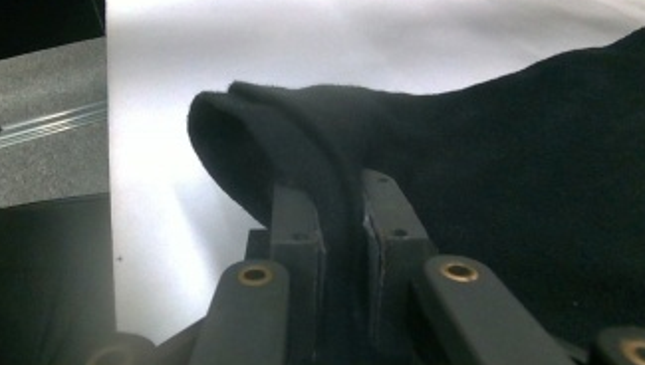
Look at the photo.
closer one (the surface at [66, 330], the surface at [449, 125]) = surface at [449, 125]
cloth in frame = Yes
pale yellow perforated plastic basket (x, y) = Not in view
